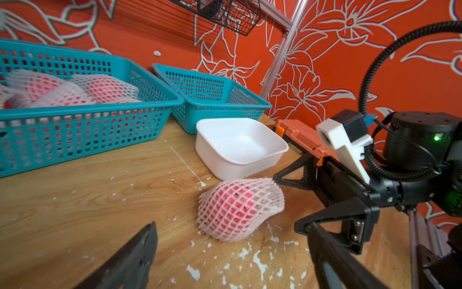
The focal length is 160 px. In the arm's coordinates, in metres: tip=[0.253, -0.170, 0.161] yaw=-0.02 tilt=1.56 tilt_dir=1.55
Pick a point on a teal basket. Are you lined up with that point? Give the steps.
Teal basket: at (74, 125)
Where the gripper would land if lowered straight down: below the image
Gap right in the image ≈ -0.212 m
Gap up in the image ≈ 0.149 m
Image right, in the arm's axes = (cos(yaw), sin(yaw)) = (cos(-0.02), sin(-0.02)) = (1.000, -0.020)
Image up, in the arm's axes = (-sin(yaw), cos(yaw)) = (0.020, 1.000)
Move = gap right × image right + gap up × image up = -0.212 × (1.000, -0.020) + 0.149 × (0.020, 1.000) = (-0.209, 0.153) m
New position = tip + move = (0.253, -0.170) + (-0.209, 0.153) = (0.044, -0.017) m
Distance to move = √((-0.209)² + 0.153²) = 0.259 m
Lined up (within 0.02 m)? 0.259 ≥ 0.02, so no
